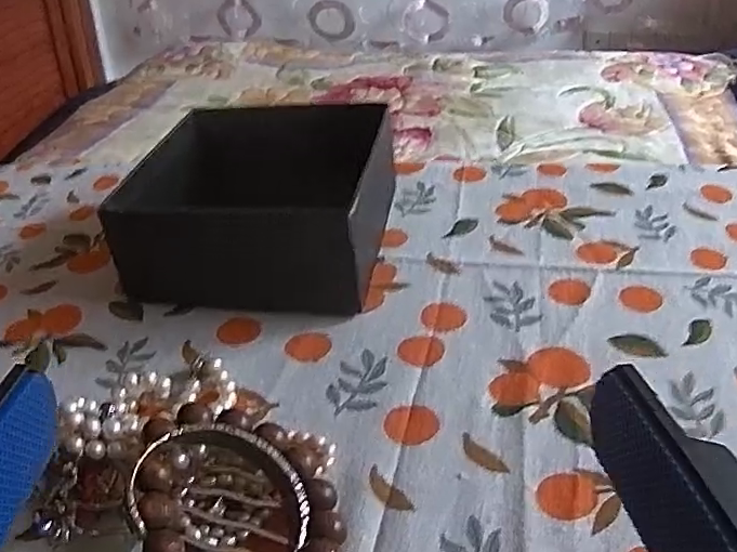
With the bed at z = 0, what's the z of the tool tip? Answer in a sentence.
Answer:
The fingertips are 10.3 centimetres off the bed.
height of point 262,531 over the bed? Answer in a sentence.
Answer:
Measured up from the bed, point 262,531 is at 0.0 centimetres.
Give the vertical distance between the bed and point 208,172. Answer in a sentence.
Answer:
Measured up from the bed, point 208,172 is at 2.0 centimetres.
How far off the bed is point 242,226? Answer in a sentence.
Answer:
Relative to the bed, the height of point 242,226 is 5.0 centimetres.
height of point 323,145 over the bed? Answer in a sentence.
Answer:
Relative to the bed, the height of point 323,145 is 3.4 centimetres.
